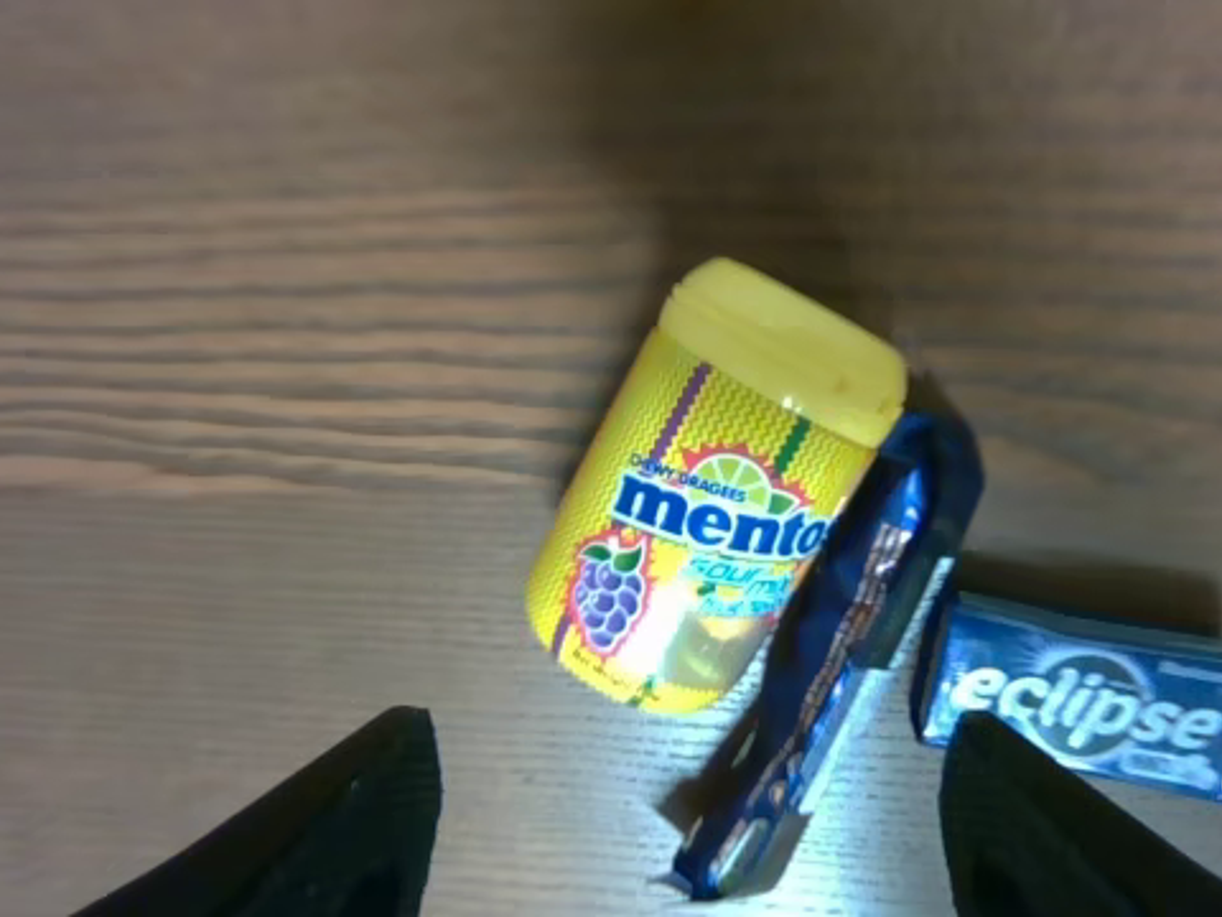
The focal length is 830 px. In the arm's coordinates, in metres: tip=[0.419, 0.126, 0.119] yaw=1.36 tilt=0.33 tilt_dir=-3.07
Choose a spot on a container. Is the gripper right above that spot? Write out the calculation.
Container: pixel (759, 403)
Spot straight below the gripper: (713, 574)
Gap right in the picture ≈ 0.009 m
Gap up in the picture ≈ 0.035 m
Picture right, in the arm's axes = (cos(yaw), sin(yaw)) = (cos(1.36), sin(1.36)) = (0.209, 0.978)
Picture up, in the arm's axes = (-sin(yaw), cos(yaw)) = (-0.978, 0.209)
Move = gap right * picture right + gap up * picture up = 0.009 * (0.209, 0.978) + 0.035 * (-0.978, 0.209) = (-0.032, 0.016) m
Goal = tip + move = (0.419, 0.126) + (-0.032, 0.016) = (0.387, 0.142) m
Length of the move = sqrt((-0.032)^2 + 0.016^2) = 0.036 m
Lined up (within 0.02 m)? 0.036 >= 0.02, so no
